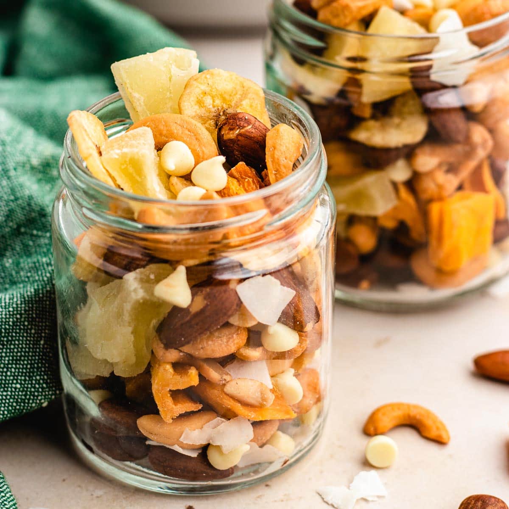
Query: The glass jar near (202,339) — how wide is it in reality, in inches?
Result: approximately 2.9 in
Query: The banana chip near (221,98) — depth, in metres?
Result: approximately 0.324 m
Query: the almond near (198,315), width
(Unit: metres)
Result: approximately 0.012 m
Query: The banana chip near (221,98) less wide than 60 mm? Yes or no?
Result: yes
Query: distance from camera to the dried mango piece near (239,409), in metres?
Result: approximately 0.304 m
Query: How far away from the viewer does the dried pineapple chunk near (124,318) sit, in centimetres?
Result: approximately 29.9 cm
